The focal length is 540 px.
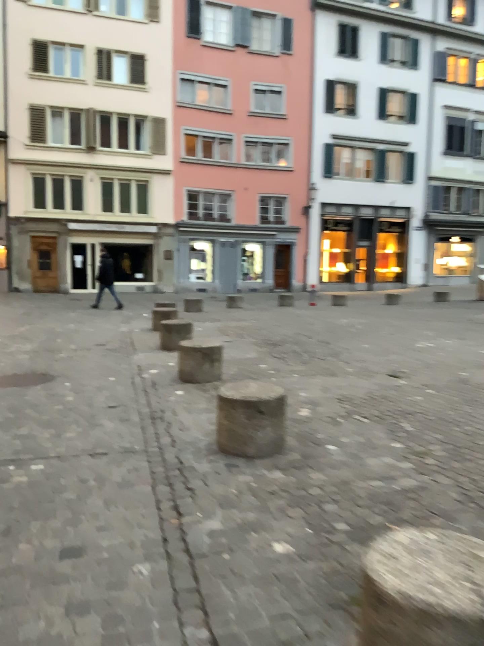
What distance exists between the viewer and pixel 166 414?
4.70m

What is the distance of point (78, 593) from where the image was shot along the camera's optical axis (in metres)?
2.14

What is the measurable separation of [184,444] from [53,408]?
145 centimetres

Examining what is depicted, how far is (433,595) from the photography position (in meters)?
1.45

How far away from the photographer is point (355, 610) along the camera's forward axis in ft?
6.72

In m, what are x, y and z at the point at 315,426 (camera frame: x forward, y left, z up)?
(4.33, -0.59, -0.88)

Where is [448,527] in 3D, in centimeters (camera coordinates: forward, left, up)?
(267, -103, -104)

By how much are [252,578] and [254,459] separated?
1.35 metres

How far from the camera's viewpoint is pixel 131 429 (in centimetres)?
427

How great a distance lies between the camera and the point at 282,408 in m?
3.69

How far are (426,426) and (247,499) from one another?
1.90 m

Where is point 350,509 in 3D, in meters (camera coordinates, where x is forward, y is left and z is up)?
(2.88, -0.58, -1.03)

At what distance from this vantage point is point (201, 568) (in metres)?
2.34

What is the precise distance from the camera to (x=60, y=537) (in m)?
2.57

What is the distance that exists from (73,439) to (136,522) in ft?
4.63

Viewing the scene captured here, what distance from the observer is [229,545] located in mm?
2527
